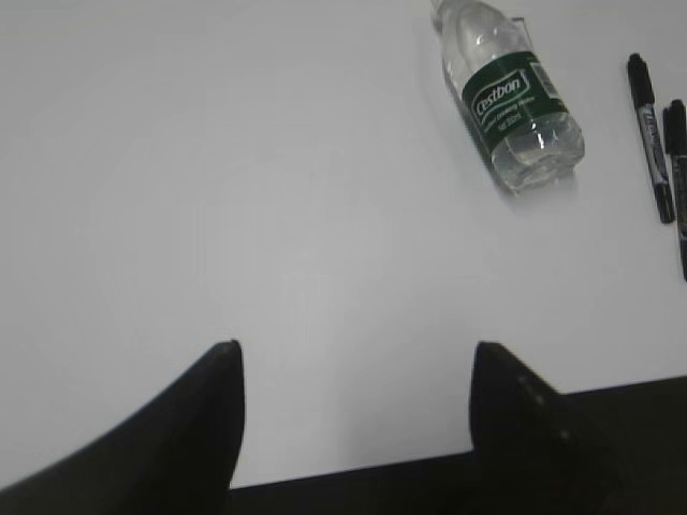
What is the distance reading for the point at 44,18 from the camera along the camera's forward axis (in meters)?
0.471

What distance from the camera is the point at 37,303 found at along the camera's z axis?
1.230ft

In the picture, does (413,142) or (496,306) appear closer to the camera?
(496,306)

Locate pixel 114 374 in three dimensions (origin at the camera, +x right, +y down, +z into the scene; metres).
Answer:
(-0.152, 0.090, 0.354)

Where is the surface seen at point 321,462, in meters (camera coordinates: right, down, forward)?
(-0.014, 0.138, 0.327)

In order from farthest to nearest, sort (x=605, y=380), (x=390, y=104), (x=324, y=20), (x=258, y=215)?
(x=324, y=20)
(x=390, y=104)
(x=258, y=215)
(x=605, y=380)

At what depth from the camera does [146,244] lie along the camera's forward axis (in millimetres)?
388

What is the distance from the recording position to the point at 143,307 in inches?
14.58

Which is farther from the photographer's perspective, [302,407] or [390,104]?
[390,104]

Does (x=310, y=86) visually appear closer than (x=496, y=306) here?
No

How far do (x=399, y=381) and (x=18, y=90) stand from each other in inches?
15.31

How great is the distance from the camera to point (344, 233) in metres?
0.384

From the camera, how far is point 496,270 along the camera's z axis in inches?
14.46

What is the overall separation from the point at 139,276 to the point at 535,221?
0.286 metres

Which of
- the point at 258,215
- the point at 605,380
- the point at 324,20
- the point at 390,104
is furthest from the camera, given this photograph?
the point at 324,20

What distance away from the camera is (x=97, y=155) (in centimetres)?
41.8

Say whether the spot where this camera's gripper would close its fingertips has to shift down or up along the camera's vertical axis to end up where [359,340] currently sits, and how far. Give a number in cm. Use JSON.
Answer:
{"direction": "down", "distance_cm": 3.3}

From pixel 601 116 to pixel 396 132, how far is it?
15.7cm

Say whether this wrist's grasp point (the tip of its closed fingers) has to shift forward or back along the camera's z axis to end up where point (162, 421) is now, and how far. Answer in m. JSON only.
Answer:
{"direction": "back", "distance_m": 0.036}

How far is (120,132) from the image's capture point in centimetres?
42.4

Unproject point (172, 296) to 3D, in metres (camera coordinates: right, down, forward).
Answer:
(-0.120, 0.040, 0.372)

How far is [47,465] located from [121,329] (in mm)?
92

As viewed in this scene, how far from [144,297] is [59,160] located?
13.9 centimetres

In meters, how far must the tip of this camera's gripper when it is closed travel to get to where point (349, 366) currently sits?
0.233

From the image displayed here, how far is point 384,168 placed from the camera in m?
0.401

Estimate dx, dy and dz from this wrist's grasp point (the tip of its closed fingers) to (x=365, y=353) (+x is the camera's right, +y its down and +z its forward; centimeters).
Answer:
(1.2, 4.0, 23.0)

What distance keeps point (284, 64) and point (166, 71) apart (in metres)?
0.099
